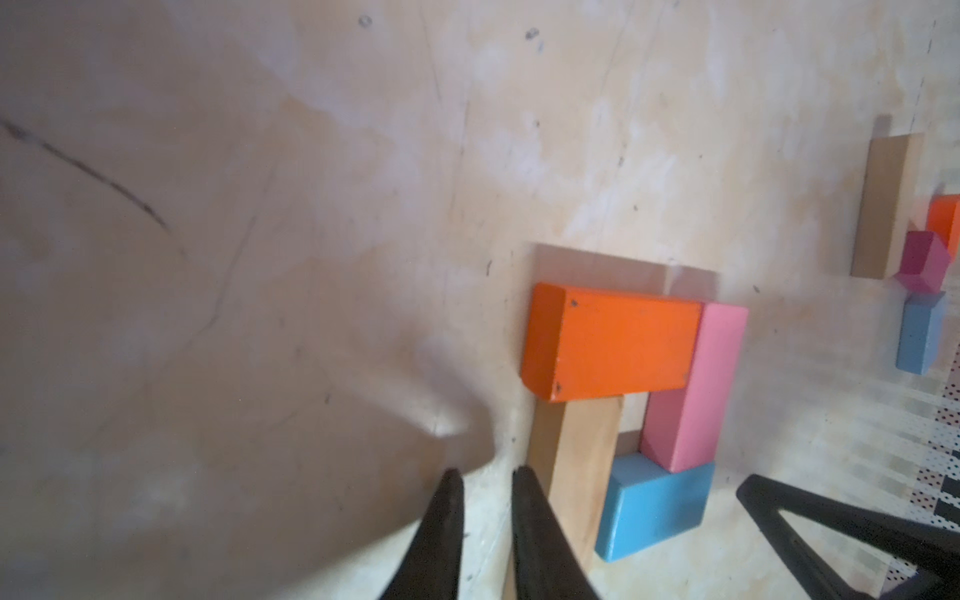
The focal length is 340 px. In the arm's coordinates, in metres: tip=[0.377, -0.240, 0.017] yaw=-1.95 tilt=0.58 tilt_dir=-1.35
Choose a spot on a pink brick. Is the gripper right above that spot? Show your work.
Pink brick: at (685, 413)
Where the gripper would land: (474, 473)
Offset right in the picture ≈ 0.077 m
Offset up in the picture ≈ 0.006 m
Picture right, in the arm's axes = (cos(yaw), sin(yaw)) = (cos(-1.95), sin(-1.95)) = (-0.370, -0.929)
Picture up, in the arm's axes = (-sin(yaw), cos(yaw)) = (0.929, -0.370)
Move = offset right × picture right + offset up × picture up = 0.077 × (-0.370, -0.929) + 0.006 × (0.929, -0.370) = (-0.023, -0.074) m
Target = tip + move = (0.377, -0.240) + (-0.023, -0.074) = (0.354, -0.314) m
Length of the move = √((-0.023)² + (-0.074)²) = 0.077 m
Lined up (within 0.02 m)? 0.077 ≥ 0.02, so no
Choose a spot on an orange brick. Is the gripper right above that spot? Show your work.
Orange brick: at (608, 342)
Where the gripper would land: (474, 473)
Offset right in the picture ≈ 0.035 m
Offset up in the picture ≈ 0.037 m
Picture right, in the arm's axes = (cos(yaw), sin(yaw)) = (cos(-1.95), sin(-1.95)) = (-0.370, -0.929)
Picture up, in the arm's axes = (-sin(yaw), cos(yaw)) = (0.929, -0.370)
Move = offset right × picture right + offset up × picture up = 0.035 × (-0.370, -0.929) + 0.037 × (0.929, -0.370) = (0.021, -0.046) m
Target = tip + move = (0.377, -0.240) + (0.021, -0.046) = (0.398, -0.286) m
Length of the move = √(0.021² + (-0.046)²) = 0.051 m
Lined up (within 0.02 m)? 0.051 ≥ 0.02, so no
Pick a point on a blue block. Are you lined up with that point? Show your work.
Blue block: at (655, 505)
Where the gripper would land: (474, 473)
Offset right in the picture ≈ 0.068 m
Offset up in the picture ≈ -0.027 m
Picture right, in the arm's axes = (cos(yaw), sin(yaw)) = (cos(-1.95), sin(-1.95)) = (-0.370, -0.929)
Picture up, in the arm's axes = (-sin(yaw), cos(yaw)) = (0.929, -0.370)
Move = offset right × picture right + offset up × picture up = 0.068 × (-0.370, -0.929) + (-0.027) × (0.929, -0.370) = (-0.050, -0.053) m
Target = tip + move = (0.377, -0.240) + (-0.050, -0.053) = (0.327, -0.293) m
Length of the move = √((-0.050)² + (-0.053)²) = 0.073 m
Lined up (within 0.02 m)? 0.073 ≥ 0.02, so no
